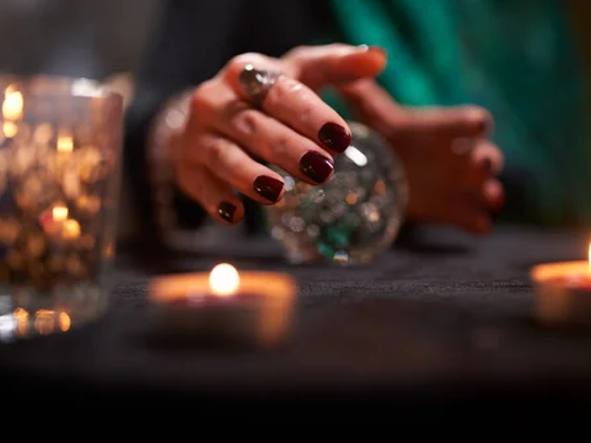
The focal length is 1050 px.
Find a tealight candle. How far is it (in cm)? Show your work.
Pixel: (227, 305)
Opposite edges: (152, 300), (292, 308)
Span in the image = sqrt((292 - 152)**2 + (308 - 300)**2) = 140 px
Real span ~ 4.1 cm
Distance from the camera = focal length * real span / span in the image = 1050 * 4.1 / 140 = 30.8 cm
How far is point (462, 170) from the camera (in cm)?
59.7
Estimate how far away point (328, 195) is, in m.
0.470
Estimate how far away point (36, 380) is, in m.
0.284
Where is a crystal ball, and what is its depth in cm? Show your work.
Pixel: (344, 207)
Opposite edges: (286, 253), (398, 162)
Span in the image = sqrt((398 - 286)**2 + (253 - 162)**2) = 144 px
Real span ~ 6.6 cm
Distance from the camera = focal length * real span / span in the image = 1050 * 6.6 / 144 = 48.1 cm
